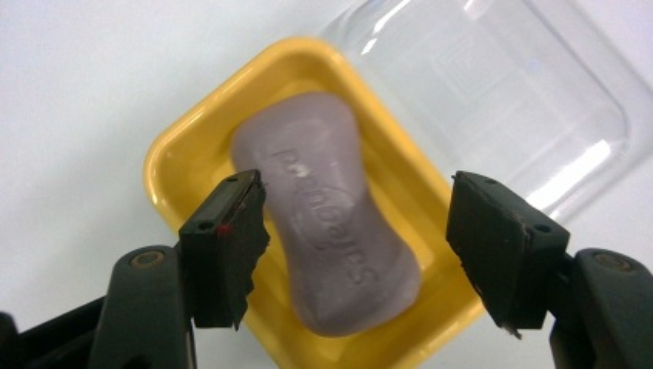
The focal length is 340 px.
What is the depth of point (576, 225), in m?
0.16
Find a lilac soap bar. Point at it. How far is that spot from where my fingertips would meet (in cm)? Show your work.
Where the fingertips would meet: pixel (355, 206), depth ≈ 11.4 cm
Lilac soap bar: pixel (327, 231), depth ≈ 12.3 cm
Forward = object depth - fingertip depth = 12.3 - 11.4 = 0.9 cm
Right of the fingertips ≈ -0.9 cm
Down from the fingertips ≈ 1.0 cm
Total distance = √(forward² + right² + down²) = √(0.9² + (-0.9)² + 1.0²) = 1.6 cm
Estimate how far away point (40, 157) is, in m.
0.17
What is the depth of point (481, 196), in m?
0.09
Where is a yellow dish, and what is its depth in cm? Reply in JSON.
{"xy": [185, 165], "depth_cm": 14.0}
